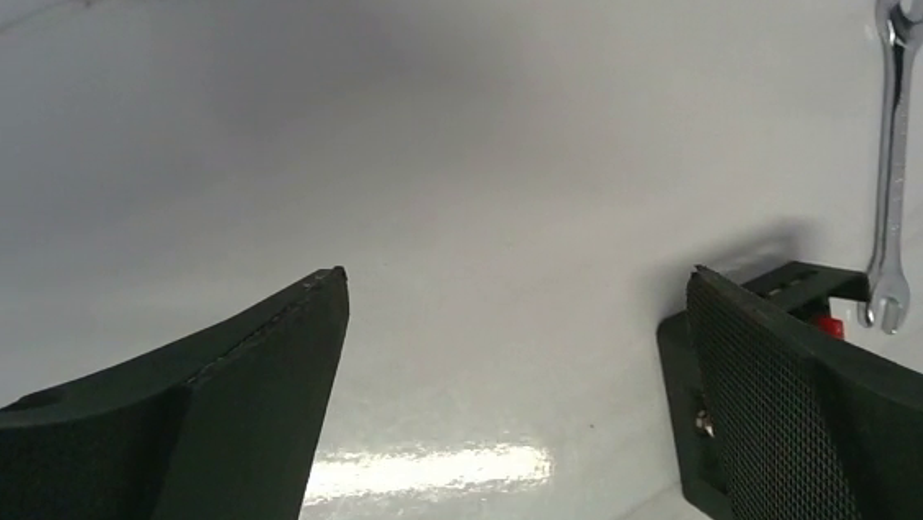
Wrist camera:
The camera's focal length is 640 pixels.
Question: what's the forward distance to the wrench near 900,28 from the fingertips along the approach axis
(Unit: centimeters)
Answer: About 18.0cm

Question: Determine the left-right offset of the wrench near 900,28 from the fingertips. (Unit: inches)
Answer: 7.6in to the right

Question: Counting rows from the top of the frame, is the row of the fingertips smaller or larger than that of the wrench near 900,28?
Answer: Larger

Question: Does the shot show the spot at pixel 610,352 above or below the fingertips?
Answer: Below

